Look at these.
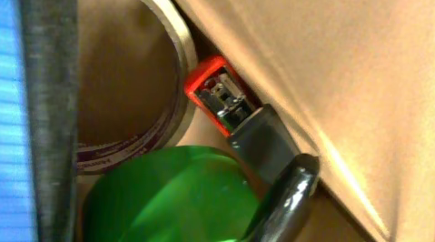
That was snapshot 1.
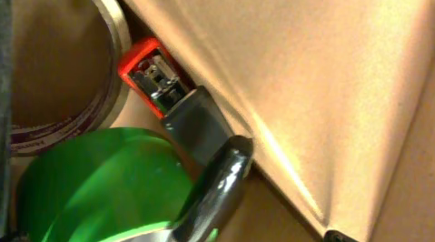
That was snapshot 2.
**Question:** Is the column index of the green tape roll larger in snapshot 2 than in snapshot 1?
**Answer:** no

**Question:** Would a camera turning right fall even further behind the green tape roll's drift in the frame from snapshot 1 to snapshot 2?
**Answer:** yes

